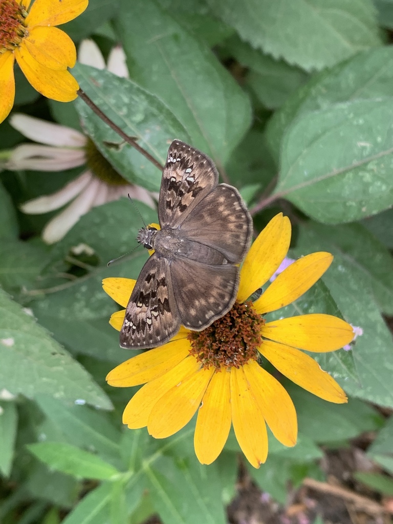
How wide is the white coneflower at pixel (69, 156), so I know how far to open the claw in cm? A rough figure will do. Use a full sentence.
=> The physical width of the white coneflower at pixel (69, 156) comes out to 5 cm.
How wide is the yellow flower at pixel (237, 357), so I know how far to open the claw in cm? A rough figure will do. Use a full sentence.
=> The physical width of the yellow flower at pixel (237, 357) comes out to 5 cm.
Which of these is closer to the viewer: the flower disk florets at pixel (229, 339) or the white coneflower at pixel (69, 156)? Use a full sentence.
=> Of the flower disk florets at pixel (229, 339) and the white coneflower at pixel (69, 156), the shallower in depth is the flower disk florets.
